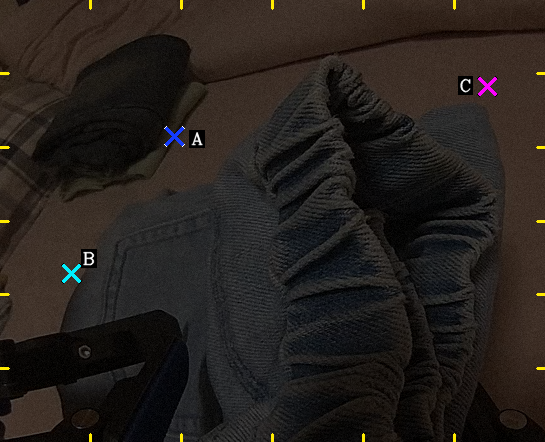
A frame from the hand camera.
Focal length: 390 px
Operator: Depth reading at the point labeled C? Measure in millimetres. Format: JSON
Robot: {"answer_mm": 262}
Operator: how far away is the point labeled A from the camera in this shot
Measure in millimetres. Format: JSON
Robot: {"answer_mm": 454}
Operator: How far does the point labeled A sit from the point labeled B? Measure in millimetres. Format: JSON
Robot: {"answer_mm": 198}
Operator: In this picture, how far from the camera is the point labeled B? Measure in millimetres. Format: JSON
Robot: {"answer_mm": 372}
